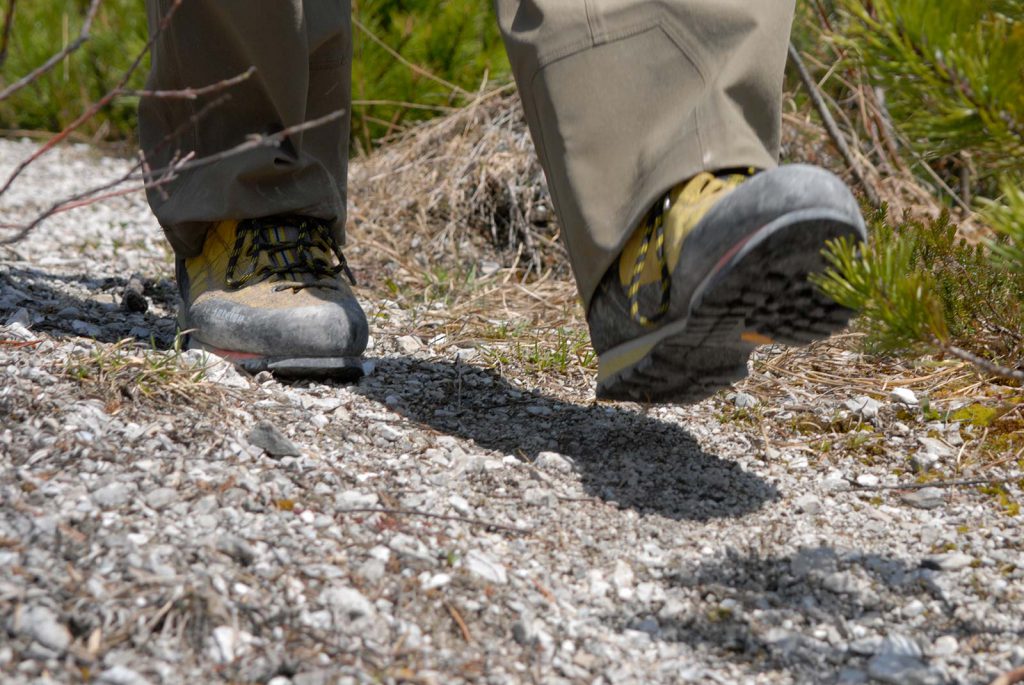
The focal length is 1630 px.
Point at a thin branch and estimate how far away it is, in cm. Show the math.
Location: (437, 517)
Edges: (341, 509), (531, 529)
Size in pixels = sqrt((531 - 341)^2 + (529 - 509)^2) = 191 px
True size: about 13.7 cm
Distance = focal length * true size / size in pixels = 1630 * 13.7 / 191 = 116.9 cm
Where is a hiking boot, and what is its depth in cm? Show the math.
Location: (718, 282)
Edges: (597, 380), (843, 183)
Size in pixels = sqrt((843 - 597)^2 + (380 - 183)^2) = 315 px
True size: about 22.0 cm
Distance = focal length * true size / size in pixels = 1630 * 22.0 / 315 = 113.8 cm
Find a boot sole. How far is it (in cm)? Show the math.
Location: (734, 314)
Edges: (601, 398), (857, 226)
Size in pixels = sqrt((857 - 601)^2 + (398 - 226)^2) = 308 px
True size: about 21.5 cm
Distance = focal length * true size / size in pixels = 1630 * 21.5 / 308 = 113.8 cm
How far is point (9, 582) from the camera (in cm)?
101.8
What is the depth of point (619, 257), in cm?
123.3
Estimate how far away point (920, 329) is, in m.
1.043
